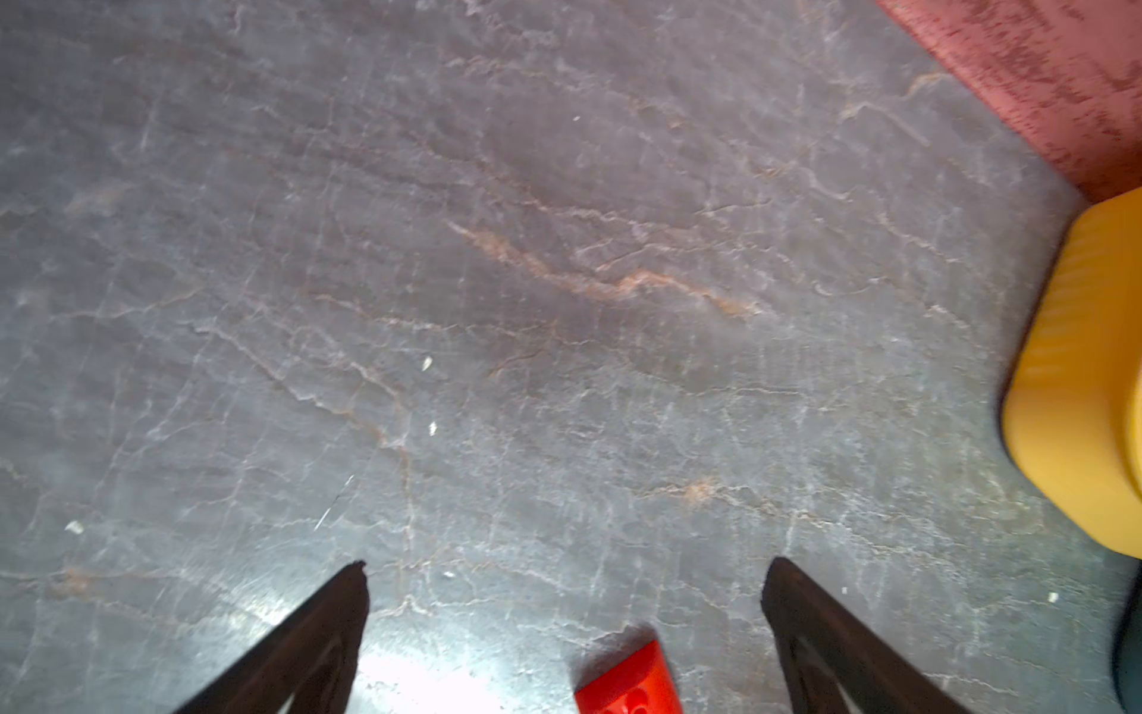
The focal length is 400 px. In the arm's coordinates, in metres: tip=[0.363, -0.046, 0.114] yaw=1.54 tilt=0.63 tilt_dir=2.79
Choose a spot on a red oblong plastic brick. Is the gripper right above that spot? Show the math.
Red oblong plastic brick: at (636, 688)
Spot straight below the gripper: (513, 495)
Error right in the image ≈ 0.055 m
Error up in the image ≈ -0.079 m
Image right, in the arm's axes = (cos(yaw), sin(yaw)) = (cos(1.54), sin(1.54)) = (0.031, 1.000)
Image up, in the arm's axes = (-sin(yaw), cos(yaw)) = (-1.000, 0.031)
Move = error right × image right + error up × image up = 0.055 × (0.031, 1.000) + (-0.079) × (-1.000, 0.031) = (0.081, 0.053) m
New position = tip + move = (0.363, -0.046) + (0.081, 0.053) = (0.444, 0.007) m
Distance to move = √(0.081² + 0.053²) = 0.097 m
Lined up (within 0.02 m)? 0.097 ≥ 0.02, so no
